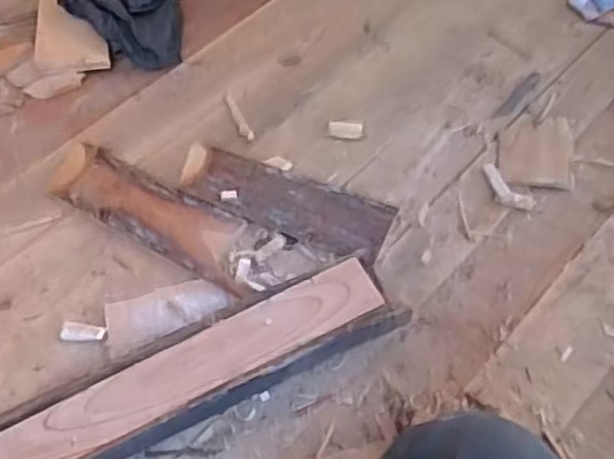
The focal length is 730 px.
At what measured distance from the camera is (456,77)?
0.949 metres

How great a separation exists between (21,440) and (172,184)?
0.326 meters

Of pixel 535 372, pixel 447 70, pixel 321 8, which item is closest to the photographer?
pixel 535 372

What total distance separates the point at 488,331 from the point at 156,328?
335mm

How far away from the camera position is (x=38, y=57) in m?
0.956

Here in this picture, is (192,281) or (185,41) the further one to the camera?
(185,41)

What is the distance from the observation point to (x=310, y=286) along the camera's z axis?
707 millimetres

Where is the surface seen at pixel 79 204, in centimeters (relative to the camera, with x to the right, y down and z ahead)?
(-25.9, -2.8, 83.5)

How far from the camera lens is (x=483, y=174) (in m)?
0.843

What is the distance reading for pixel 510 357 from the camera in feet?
2.348

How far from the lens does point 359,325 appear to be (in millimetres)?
680

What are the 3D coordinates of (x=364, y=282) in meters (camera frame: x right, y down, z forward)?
(0.055, 0.051, 0.705)

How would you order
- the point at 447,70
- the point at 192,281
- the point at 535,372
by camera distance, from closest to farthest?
the point at 535,372 < the point at 192,281 < the point at 447,70

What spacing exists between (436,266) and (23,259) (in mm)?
456

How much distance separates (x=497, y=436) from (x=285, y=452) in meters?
0.255

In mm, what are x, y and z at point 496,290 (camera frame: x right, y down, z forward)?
(197, 64, 760)

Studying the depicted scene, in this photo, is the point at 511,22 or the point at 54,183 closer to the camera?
the point at 54,183

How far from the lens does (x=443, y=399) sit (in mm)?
691

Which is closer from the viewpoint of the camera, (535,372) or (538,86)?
(535,372)

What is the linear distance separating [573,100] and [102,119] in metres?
0.594

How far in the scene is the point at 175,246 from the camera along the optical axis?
795 mm

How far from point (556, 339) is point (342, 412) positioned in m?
0.225

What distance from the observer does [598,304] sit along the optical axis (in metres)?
0.739
